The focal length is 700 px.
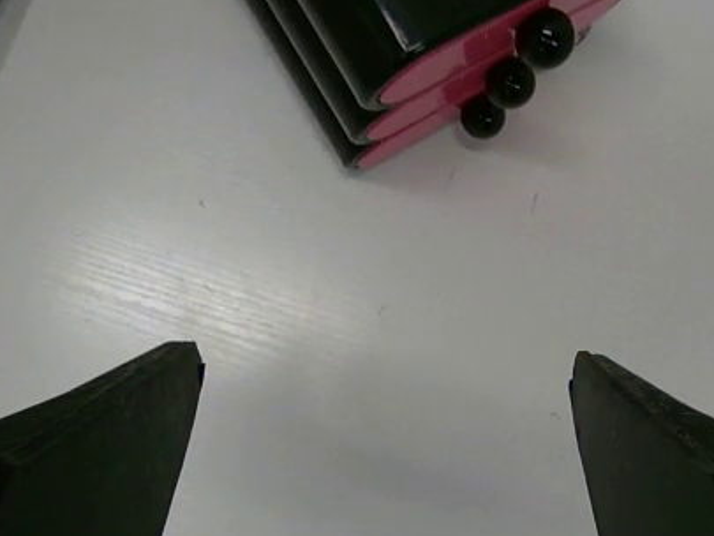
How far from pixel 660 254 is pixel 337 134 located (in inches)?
9.97

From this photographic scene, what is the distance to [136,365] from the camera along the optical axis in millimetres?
131

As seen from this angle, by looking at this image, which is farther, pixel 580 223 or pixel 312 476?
pixel 580 223

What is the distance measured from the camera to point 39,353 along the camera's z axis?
0.451 m

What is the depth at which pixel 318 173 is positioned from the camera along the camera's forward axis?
48.1cm

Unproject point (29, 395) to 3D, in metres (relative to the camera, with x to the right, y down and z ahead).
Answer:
(-0.205, 0.081, 0.447)

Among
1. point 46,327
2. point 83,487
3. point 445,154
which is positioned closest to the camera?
point 83,487

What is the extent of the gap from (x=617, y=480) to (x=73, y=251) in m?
0.418

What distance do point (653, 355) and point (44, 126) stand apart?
1.467 ft

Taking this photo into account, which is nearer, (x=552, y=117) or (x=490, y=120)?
(x=490, y=120)

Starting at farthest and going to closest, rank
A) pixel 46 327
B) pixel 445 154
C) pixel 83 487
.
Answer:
pixel 445 154
pixel 46 327
pixel 83 487

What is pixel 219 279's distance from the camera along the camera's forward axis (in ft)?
1.530

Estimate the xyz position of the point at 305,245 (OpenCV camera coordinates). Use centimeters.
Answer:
(-3.4, -1.5, 47.4)

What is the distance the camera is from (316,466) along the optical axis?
0.457 metres

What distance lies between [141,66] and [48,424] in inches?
16.66

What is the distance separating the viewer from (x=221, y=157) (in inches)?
18.76

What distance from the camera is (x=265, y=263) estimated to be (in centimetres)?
47.0

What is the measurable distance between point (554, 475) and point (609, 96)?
281 millimetres

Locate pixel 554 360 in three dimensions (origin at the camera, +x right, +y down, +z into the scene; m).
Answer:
(0.140, 0.066, 0.480)

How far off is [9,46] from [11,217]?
11.5 centimetres

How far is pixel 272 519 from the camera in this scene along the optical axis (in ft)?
1.479

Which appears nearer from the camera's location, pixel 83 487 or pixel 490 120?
pixel 83 487

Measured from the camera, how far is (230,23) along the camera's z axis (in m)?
0.488
